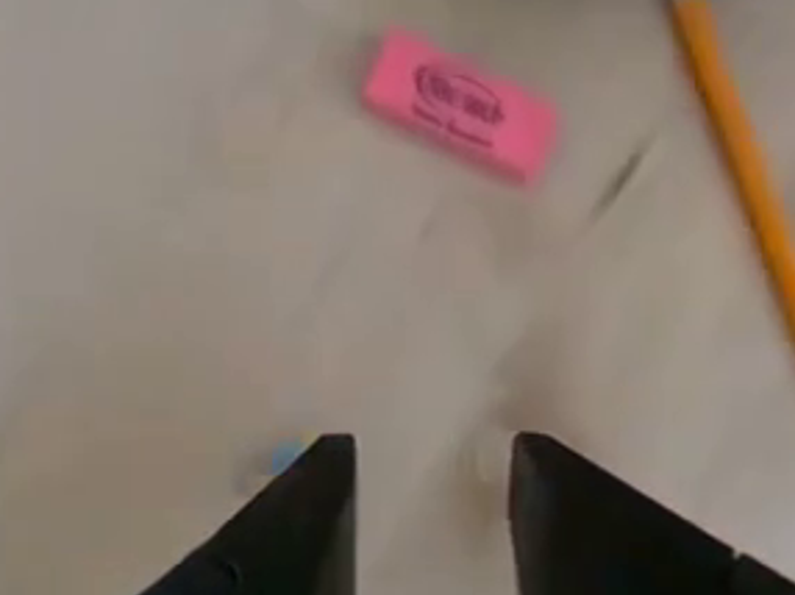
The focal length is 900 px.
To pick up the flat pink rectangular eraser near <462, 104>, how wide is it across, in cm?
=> Maybe 2.2 cm.
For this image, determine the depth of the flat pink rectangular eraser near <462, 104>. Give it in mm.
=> Depth: 230 mm.
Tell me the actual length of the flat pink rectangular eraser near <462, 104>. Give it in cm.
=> Estimated 5.3 cm.
